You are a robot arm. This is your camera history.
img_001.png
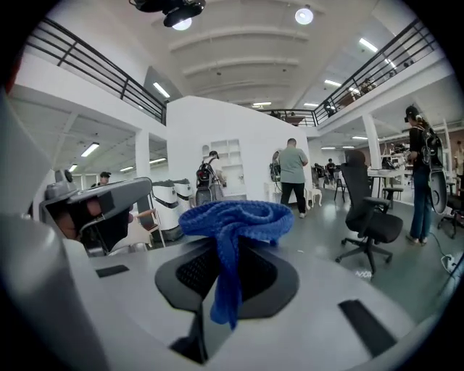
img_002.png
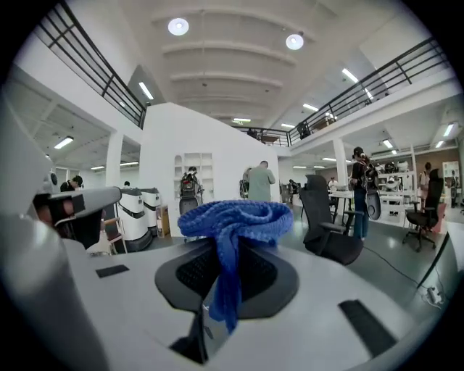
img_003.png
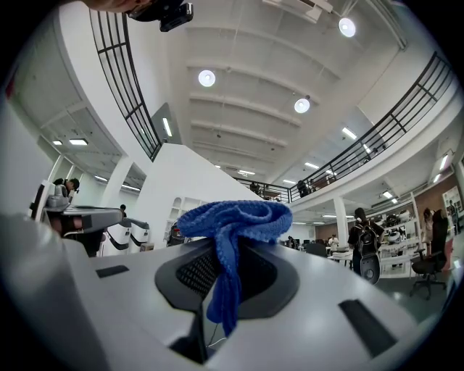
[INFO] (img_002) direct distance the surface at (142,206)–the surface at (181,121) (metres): 2.4
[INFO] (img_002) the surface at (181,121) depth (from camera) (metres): 2.6
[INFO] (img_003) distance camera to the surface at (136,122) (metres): 2.2
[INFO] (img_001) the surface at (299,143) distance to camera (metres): 2.6
